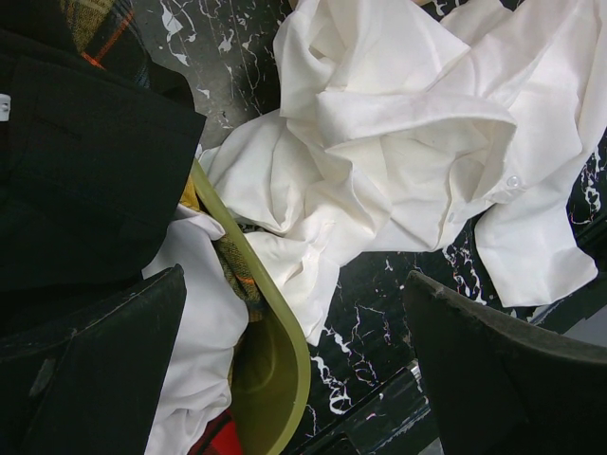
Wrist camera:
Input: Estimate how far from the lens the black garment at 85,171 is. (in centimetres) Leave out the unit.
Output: 15.5
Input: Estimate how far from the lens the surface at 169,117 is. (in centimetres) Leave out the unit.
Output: 15.5
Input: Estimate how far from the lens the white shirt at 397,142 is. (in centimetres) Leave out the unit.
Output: 37.3
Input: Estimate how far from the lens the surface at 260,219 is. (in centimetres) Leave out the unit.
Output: 30.1
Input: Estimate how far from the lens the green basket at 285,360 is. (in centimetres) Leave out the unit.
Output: 24.1
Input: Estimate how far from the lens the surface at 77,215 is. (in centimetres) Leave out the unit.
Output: 16.2
